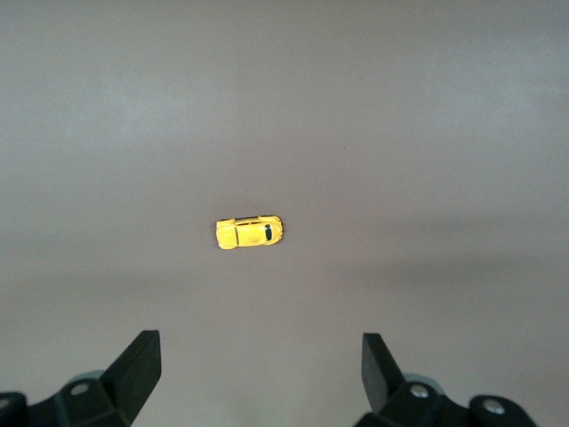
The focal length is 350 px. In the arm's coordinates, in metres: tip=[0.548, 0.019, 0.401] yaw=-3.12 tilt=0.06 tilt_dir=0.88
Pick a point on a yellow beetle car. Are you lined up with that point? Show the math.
Yellow beetle car: at (255, 230)
Going straight down, the gripper lands at: (288, 211)
Gap right in the image: about -0.050 m
Gap up in the image: about -0.026 m
Image right, in the arm's axes = (cos(yaw), sin(yaw)) = (cos(-3.12), sin(-3.12)) = (-1.000, -0.022)
Image up, in the arm's axes = (-sin(yaw), cos(yaw)) = (0.022, -1.000)
Move = gap right * image right + gap up * image up = -0.050 * (-1.000, -0.022) + (-0.026) * (0.022, -1.000) = (0.049, 0.027) m
Target = tip + move = (0.548, 0.019) + (0.049, 0.027) = (0.597, 0.046) m
Length of the move = sqrt(0.049^2 + 0.027^2) = 0.056 m
Lined up (within 0.02 m)? 0.056 >= 0.02, so no
